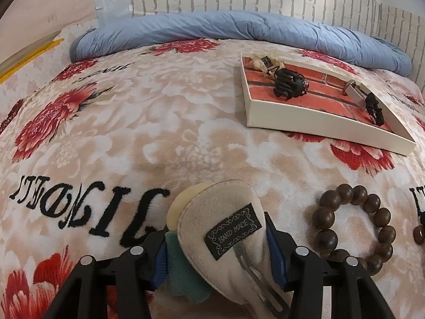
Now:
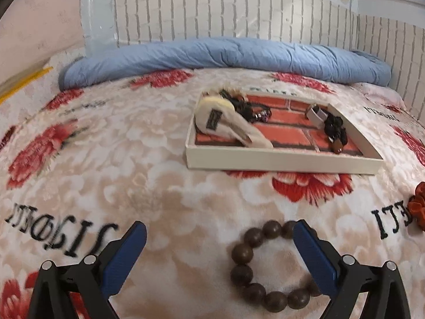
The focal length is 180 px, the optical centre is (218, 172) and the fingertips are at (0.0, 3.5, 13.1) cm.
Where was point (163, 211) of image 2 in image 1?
[226, 171]
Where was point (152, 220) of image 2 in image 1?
[215, 181]
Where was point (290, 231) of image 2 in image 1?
[361, 196]
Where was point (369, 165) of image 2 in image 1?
[405, 146]
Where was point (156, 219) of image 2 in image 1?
[219, 180]
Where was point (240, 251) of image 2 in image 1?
[323, 215]
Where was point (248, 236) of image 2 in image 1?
[328, 199]
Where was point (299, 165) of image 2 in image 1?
[353, 135]
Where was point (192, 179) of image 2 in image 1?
[253, 138]
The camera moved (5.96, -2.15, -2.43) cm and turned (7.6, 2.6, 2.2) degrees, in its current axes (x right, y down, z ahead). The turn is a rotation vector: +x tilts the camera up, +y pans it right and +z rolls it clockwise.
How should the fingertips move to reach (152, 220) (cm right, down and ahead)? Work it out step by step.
In image 1: (215, 181)
Lens distortion: too large to triangulate
Depth by eye ≈ 17.3 cm
Right of the camera ≈ -6.9 cm
Down from the camera ≈ 5.0 cm
From the fingertips = (right, down, depth) - fingertips = (-6.9, 5.0, 17.3) - (0.0, 3.5, 13.1) = (-6.9, 1.5, 4.2) cm
Would closing now pinch that exact spot? no
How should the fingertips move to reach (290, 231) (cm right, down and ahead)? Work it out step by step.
In image 1: (361, 196)
Lens distortion: too large to triangulate
Depth by eye ≈ 15.4 cm
Right of the camera ≈ 6.8 cm
Down from the camera ≈ 5.6 cm
From the fingertips = (right, down, depth) - fingertips = (6.8, 5.6, 15.4) - (0.0, 3.5, 13.1) = (6.8, 2.1, 2.3) cm
Would closing now pinch that exact spot? no
